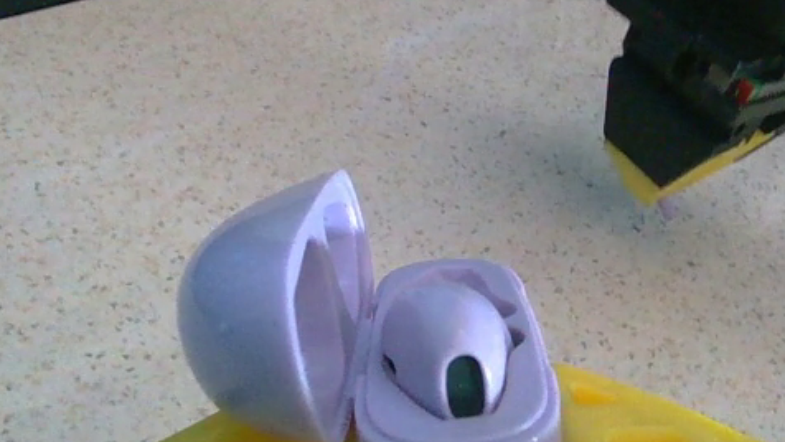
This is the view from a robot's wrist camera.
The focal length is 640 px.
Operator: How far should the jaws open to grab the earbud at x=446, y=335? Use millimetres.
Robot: About 13 mm
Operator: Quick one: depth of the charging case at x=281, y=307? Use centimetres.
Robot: About 5.6 cm
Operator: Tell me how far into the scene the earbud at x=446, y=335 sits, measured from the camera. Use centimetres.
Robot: About 5.9 cm
